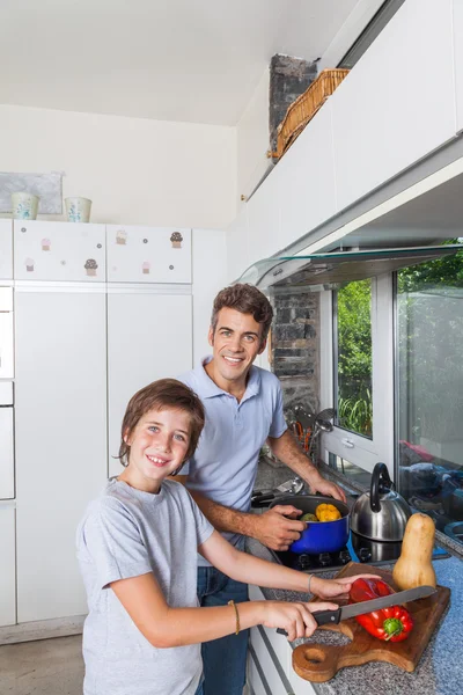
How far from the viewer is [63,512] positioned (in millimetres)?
2672

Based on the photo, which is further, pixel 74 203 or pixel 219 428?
pixel 74 203

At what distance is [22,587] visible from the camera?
2.61 metres

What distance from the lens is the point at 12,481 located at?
2.62m

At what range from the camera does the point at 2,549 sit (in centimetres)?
260

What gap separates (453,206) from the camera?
1095 millimetres

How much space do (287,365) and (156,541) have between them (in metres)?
1.63

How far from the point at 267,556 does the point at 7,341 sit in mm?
1894

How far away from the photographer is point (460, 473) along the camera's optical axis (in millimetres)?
1571

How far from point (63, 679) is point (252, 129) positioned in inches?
124

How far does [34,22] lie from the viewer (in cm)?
230

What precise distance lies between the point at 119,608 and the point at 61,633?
211 centimetres

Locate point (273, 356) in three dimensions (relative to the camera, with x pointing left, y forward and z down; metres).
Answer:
(-0.21, 2.51, 0.04)

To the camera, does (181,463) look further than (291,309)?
No

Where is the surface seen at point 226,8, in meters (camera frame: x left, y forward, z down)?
(0.02, 2.20, -1.51)

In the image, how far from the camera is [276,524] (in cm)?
133

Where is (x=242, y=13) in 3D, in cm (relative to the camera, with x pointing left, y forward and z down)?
(-5, 223, -151)

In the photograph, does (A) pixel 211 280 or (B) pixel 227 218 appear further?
(B) pixel 227 218

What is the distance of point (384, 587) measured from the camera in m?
1.07

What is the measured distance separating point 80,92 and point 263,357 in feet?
6.30

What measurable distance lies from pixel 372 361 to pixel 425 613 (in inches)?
46.1

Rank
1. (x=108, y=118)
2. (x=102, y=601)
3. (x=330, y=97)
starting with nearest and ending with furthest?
(x=102, y=601)
(x=330, y=97)
(x=108, y=118)

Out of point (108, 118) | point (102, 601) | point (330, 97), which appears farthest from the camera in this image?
point (108, 118)
